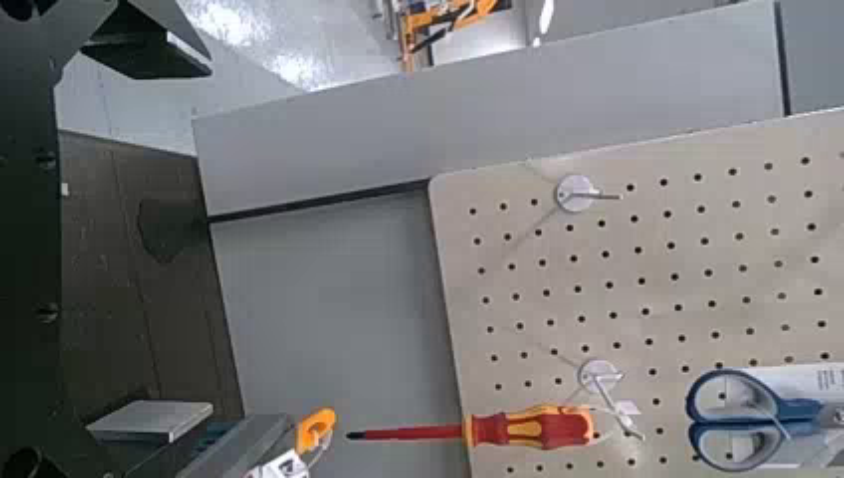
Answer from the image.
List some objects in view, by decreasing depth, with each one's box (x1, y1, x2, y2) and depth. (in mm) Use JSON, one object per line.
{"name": "white pegboard hook", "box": [577, 360, 645, 440], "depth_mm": 407}
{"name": "white pegboard hook", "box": [555, 175, 623, 213], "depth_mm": 396}
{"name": "beige pegboard", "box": [430, 110, 844, 478], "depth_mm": 392}
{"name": "red yellow screwdriver", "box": [346, 404, 595, 450], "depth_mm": 329}
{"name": "blue scissors", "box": [687, 368, 844, 472], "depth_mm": 303}

